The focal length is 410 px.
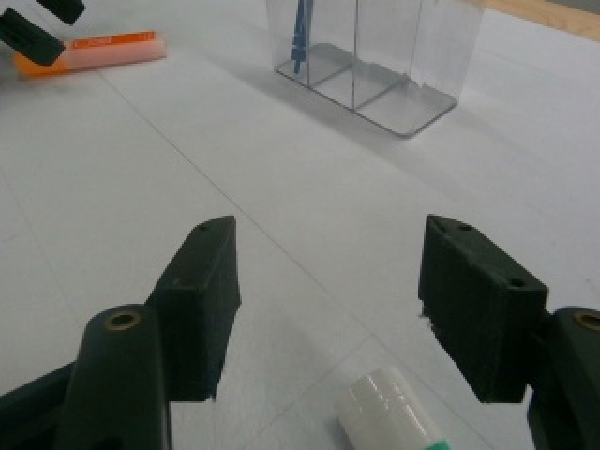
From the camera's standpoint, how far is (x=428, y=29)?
0.20 m

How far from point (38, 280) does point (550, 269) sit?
9.31 inches

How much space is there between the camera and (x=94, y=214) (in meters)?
0.22

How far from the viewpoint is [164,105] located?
28.6 cm

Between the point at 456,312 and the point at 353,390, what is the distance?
0.189 ft

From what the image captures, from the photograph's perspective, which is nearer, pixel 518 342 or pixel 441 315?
pixel 518 342

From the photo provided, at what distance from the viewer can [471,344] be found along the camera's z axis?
81 mm

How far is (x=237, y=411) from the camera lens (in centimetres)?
14.9

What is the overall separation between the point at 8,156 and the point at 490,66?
13.18 inches

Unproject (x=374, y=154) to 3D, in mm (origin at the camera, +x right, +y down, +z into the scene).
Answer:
(43, -41, 238)

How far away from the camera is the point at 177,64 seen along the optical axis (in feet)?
1.06

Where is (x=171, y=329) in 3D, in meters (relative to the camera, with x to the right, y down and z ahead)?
(-0.023, 0.019, 0.073)

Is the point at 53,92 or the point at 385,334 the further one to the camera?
the point at 53,92

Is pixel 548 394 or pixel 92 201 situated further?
pixel 92 201

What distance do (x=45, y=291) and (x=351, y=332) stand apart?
14.2 centimetres

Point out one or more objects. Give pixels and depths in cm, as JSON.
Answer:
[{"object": "white marker", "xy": [385, 411], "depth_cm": 12.3}]

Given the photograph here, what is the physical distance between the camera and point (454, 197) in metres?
0.21

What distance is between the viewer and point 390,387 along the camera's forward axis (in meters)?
0.13
